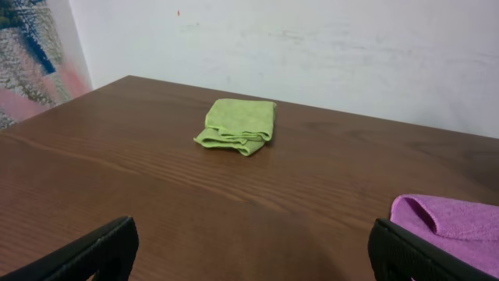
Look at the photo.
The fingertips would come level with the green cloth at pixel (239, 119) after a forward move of 35 cm.
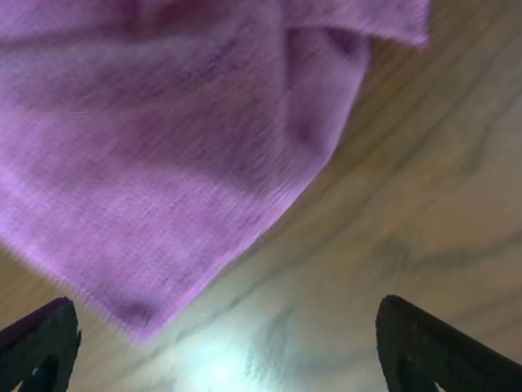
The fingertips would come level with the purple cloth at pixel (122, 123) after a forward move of 7 cm.
